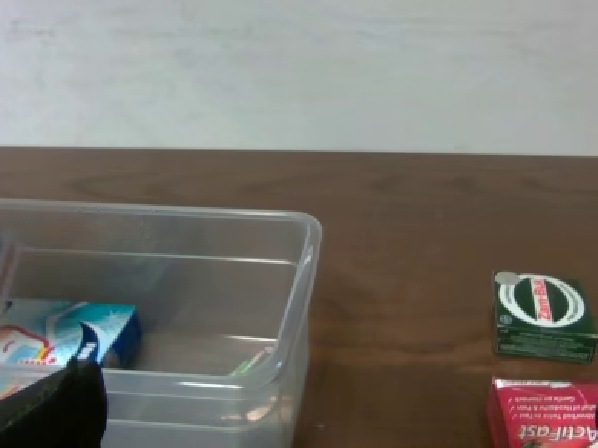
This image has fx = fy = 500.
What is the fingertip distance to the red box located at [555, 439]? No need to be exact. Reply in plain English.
Distance from the fingertips to the red box located at [555, 439]: 0.18 m.
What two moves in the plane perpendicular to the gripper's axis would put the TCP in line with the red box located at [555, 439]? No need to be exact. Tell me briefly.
You'd move 0.10 m right and 0.12 m down.
